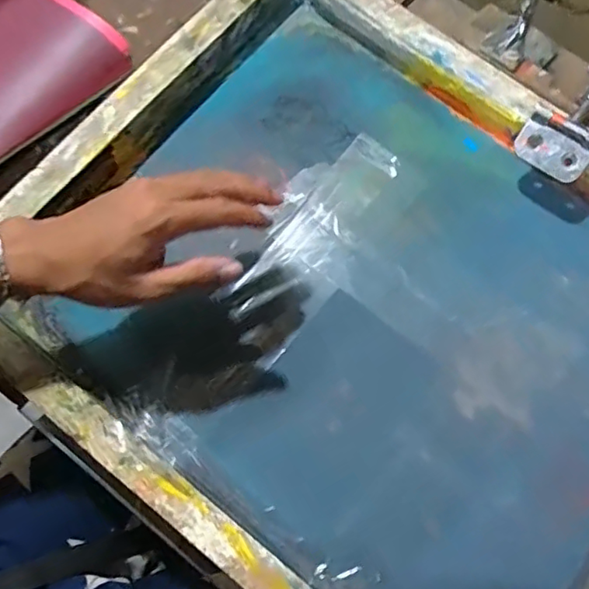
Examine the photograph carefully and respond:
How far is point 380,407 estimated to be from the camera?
0.444m

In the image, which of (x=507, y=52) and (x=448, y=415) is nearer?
(x=448, y=415)

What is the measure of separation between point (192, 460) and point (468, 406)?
0.222 meters

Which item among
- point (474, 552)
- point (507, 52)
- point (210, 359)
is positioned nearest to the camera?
point (474, 552)

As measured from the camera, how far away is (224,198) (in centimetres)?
37.8

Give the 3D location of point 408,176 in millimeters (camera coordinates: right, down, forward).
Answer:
(103, -103, 516)

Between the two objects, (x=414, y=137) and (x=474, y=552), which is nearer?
(x=474, y=552)

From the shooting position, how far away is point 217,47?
0.534 metres

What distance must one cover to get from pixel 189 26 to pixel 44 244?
0.269 m

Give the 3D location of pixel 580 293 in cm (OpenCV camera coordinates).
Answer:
(24.2, 0.0, 46.9)

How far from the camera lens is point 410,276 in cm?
48.3

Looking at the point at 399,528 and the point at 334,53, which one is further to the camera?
the point at 334,53

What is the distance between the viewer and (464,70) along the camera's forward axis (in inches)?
19.88

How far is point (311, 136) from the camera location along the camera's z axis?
0.528 m

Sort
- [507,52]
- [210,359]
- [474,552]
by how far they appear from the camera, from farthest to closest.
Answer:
[507,52] > [210,359] > [474,552]

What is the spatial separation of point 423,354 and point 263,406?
13.7 cm

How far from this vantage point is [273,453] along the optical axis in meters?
0.436

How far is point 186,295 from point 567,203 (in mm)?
338

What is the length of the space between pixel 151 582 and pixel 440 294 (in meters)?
0.373

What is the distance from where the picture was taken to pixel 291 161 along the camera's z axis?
0.521m

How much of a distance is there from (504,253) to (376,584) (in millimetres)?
289

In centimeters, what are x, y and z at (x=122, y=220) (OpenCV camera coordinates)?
(-10.2, -4.3, 35.5)

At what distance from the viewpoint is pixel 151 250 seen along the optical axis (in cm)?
35.9
